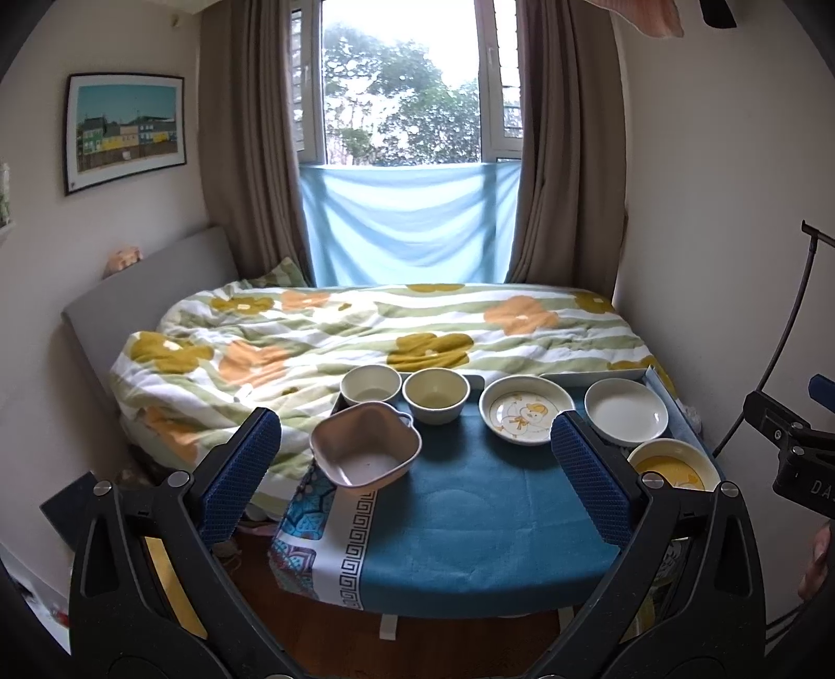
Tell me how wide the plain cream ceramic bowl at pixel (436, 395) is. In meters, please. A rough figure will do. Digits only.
0.11
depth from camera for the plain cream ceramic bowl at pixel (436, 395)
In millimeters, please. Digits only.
574
